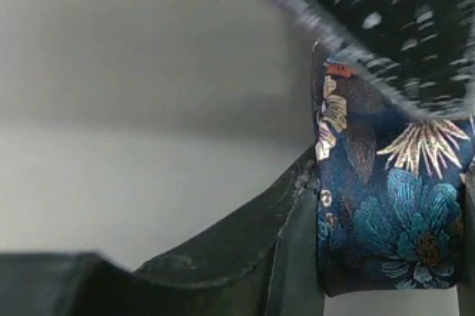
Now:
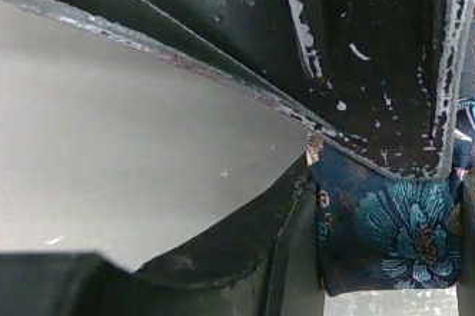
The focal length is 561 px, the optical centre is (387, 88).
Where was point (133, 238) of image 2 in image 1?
out of view
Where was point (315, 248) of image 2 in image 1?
on the gripper
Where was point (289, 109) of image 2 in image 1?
moved
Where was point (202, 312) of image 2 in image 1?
on the gripper
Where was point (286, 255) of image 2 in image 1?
on the gripper
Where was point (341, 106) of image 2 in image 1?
moved
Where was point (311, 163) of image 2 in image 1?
on the gripper
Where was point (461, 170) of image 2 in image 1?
on the gripper
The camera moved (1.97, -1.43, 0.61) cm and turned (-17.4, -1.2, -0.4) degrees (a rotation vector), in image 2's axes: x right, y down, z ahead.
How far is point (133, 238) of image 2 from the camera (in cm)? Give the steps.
In image 1: out of view, so can't triangulate
Depth ~ 15.5 cm
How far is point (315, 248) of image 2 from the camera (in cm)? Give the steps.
In image 1: it moves with the camera, so can't triangulate
Depth ~ 11.3 cm
